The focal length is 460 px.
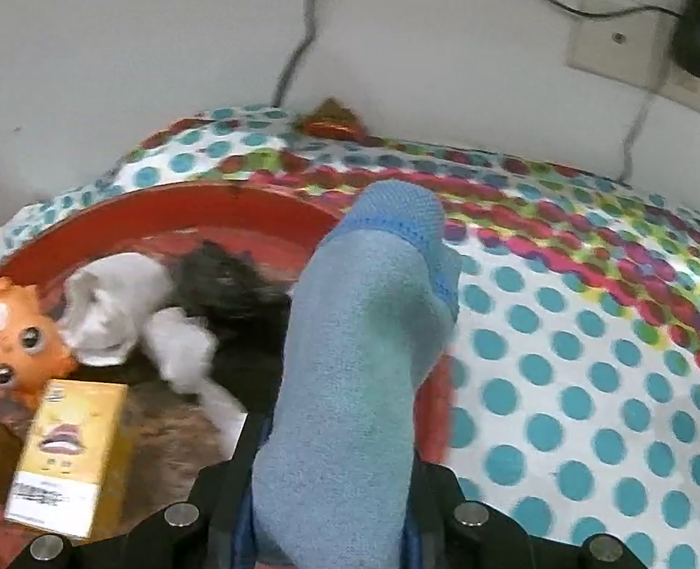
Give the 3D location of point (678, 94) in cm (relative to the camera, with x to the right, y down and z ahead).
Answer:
(32.7, -19.3, 33.7)

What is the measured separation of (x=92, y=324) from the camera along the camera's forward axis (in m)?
0.22

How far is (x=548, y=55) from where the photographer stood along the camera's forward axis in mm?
363

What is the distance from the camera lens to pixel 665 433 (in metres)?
0.23

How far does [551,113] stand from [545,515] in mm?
369

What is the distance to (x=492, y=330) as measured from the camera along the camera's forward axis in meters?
0.28

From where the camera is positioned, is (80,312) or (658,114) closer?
(80,312)

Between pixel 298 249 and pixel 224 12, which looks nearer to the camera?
pixel 298 249

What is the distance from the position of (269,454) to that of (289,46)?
0.43m

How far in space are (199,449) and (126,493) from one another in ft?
0.15

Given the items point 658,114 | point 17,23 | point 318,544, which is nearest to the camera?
point 318,544

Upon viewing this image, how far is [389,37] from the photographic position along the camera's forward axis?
15.40 inches

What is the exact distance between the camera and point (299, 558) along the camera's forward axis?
7.1 cm

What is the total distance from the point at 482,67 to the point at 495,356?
11.18 inches

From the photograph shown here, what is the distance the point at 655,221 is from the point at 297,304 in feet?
1.44

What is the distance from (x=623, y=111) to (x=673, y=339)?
238mm

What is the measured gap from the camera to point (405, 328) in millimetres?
89

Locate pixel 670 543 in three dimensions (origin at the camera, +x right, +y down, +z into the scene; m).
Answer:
(0.181, 0.138, 0.175)

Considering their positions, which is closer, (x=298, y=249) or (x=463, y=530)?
(x=463, y=530)

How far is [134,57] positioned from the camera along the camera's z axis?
1.453 ft

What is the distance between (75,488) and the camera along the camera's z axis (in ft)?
0.54

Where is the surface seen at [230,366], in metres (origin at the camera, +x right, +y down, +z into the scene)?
(-0.044, 0.030, 0.163)

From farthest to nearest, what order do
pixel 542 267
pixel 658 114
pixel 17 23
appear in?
pixel 17 23
pixel 658 114
pixel 542 267
